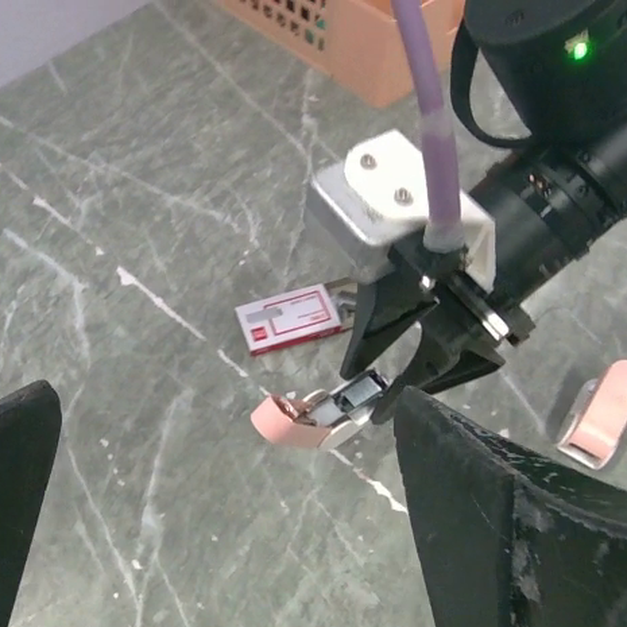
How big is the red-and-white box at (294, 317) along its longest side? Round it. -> about 8 centimetres
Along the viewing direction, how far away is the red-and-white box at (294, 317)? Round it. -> about 42 centimetres
